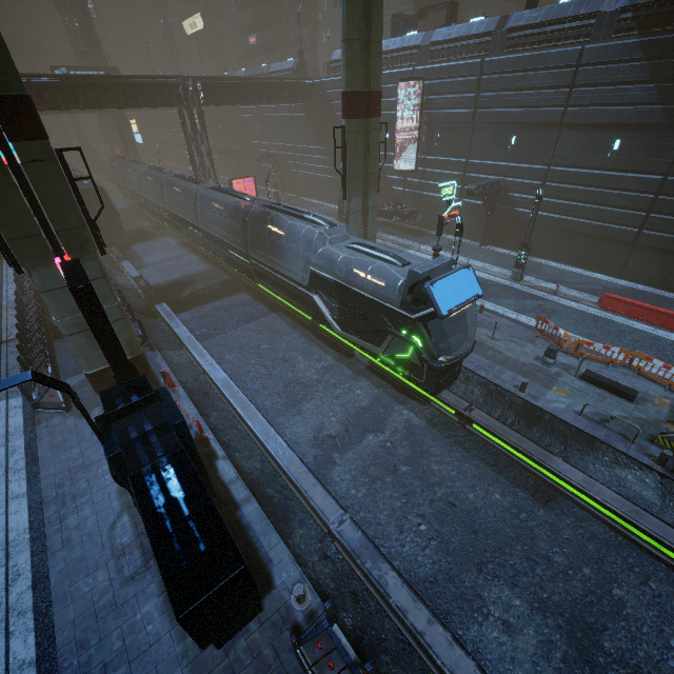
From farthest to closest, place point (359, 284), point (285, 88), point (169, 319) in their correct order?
point (285, 88), point (169, 319), point (359, 284)

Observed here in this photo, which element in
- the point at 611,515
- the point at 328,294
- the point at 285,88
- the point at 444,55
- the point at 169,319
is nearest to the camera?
the point at 611,515

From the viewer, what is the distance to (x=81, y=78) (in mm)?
26141

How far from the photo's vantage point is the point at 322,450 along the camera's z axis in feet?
41.9

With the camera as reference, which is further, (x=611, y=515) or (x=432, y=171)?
(x=432, y=171)

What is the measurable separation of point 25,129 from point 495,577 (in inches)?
716

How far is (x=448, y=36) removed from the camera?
79.2 ft

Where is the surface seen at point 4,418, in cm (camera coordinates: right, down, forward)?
(-1303, 320, 1321)

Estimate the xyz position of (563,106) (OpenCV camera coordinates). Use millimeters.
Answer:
(13700, -13891, 20344)

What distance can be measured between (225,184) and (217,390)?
4786 centimetres

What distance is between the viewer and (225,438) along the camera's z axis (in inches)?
504

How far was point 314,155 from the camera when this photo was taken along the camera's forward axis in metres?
39.5

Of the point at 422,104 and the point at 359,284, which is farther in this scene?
the point at 422,104

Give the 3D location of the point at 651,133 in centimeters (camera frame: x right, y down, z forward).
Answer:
(1676, -1087, 1797)

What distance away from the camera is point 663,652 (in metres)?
7.84

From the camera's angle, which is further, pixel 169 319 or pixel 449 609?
pixel 169 319

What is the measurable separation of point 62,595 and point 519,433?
1420 cm

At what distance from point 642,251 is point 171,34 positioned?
8471cm

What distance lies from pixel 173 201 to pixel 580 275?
111 ft

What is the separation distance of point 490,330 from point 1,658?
63.7ft

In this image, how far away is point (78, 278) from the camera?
29.7ft

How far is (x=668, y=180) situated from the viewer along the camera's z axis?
18000 millimetres

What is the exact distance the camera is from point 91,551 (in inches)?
357
